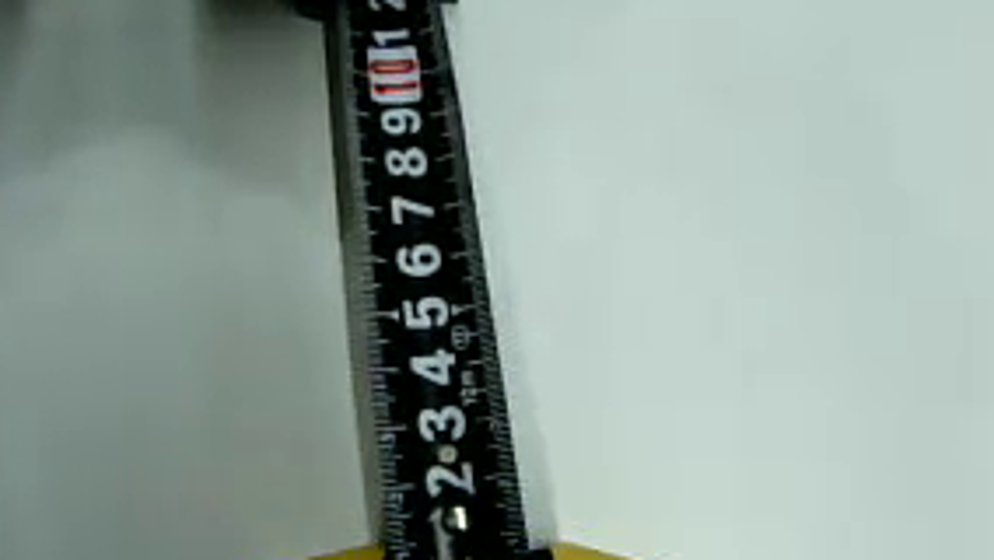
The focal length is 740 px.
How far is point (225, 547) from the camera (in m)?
0.123
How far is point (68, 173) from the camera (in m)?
0.150
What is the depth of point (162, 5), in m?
0.165
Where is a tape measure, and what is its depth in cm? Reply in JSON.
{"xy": [425, 330], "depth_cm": 11.9}
